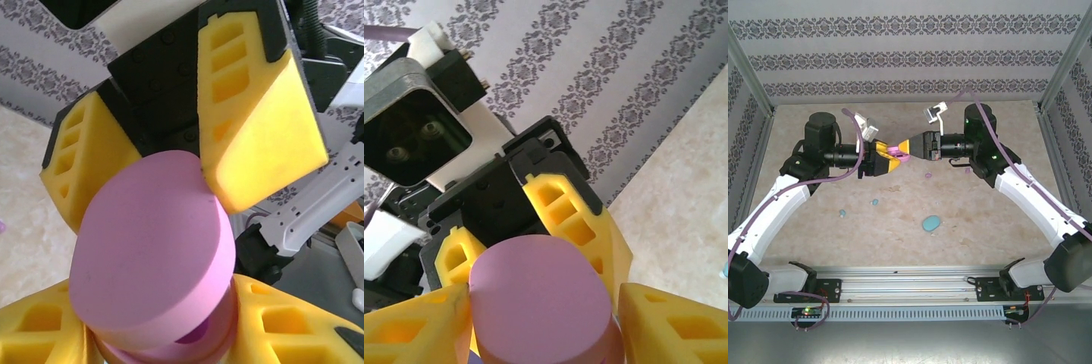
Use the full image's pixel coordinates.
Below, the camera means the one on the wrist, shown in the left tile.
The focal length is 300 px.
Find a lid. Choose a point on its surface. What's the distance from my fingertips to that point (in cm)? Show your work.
Where the fingertips would meet: at (163, 293), depth ≈ 9.4 cm
Lid: at (152, 251), depth ≈ 6.7 cm
Forward = object depth - fingertip depth = 6.7 - 9.4 = -2.7 cm
Right of the fingertips ≈ -0.3 cm
Down from the fingertips ≈ -1.9 cm
Total distance = √(forward² + right² + down²) = √((-2.7)² + (-0.3)² + (-1.9)²) = 3.3 cm
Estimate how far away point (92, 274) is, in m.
0.07
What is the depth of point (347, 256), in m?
0.80
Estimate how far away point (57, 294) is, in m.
0.08
